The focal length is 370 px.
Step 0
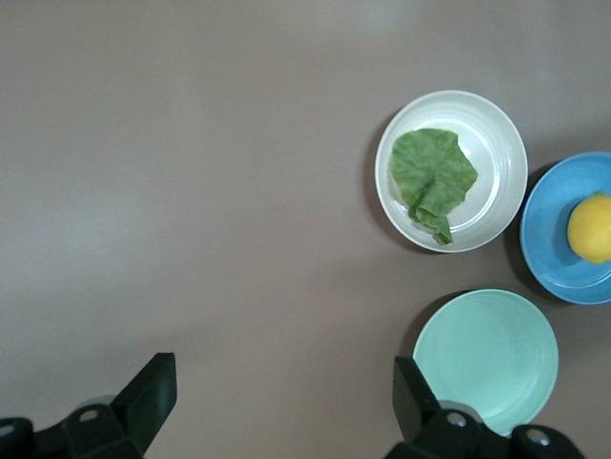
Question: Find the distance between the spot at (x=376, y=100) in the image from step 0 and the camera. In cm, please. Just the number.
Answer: 46.2

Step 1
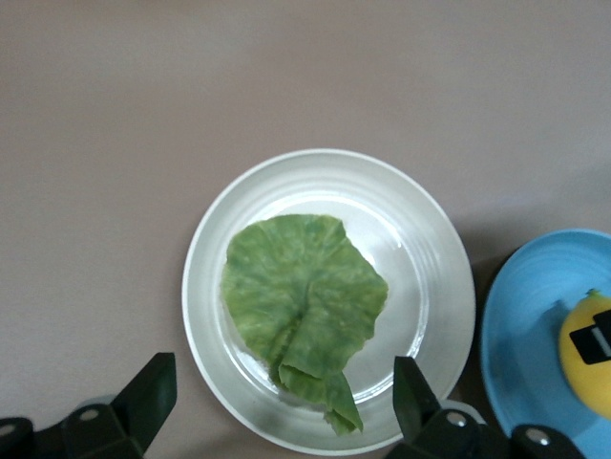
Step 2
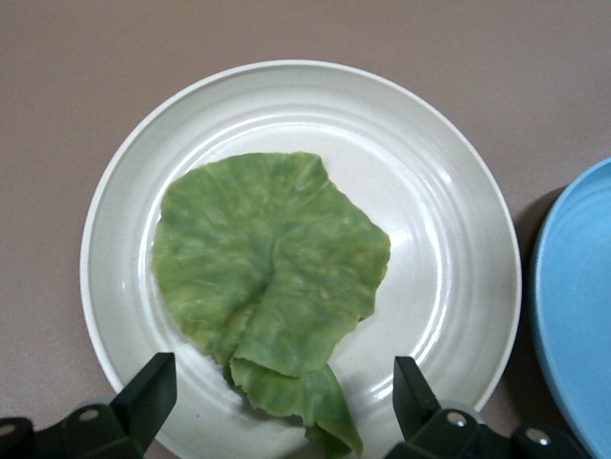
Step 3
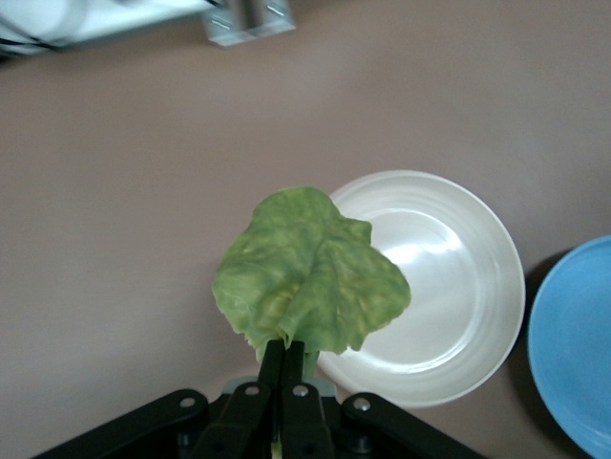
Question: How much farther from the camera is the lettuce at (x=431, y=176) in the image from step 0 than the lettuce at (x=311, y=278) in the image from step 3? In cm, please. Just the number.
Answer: 30.0

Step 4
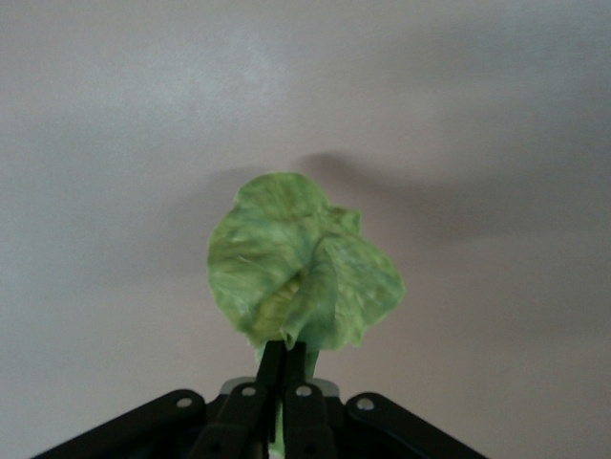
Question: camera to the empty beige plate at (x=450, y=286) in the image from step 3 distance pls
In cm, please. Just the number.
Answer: 33.7

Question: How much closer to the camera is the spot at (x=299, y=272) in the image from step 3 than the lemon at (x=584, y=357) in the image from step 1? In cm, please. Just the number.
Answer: 8.0

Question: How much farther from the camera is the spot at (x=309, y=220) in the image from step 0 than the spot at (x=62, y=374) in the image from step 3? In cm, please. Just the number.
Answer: 13.8

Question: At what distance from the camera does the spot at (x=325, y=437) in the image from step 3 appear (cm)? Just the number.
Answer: 8.9

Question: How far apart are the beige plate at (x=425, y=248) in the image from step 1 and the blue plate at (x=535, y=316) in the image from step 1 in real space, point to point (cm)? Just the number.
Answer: 10.7

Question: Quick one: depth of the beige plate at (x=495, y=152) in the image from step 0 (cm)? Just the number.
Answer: 47.2

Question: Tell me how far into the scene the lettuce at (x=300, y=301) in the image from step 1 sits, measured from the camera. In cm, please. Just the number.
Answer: 24.4

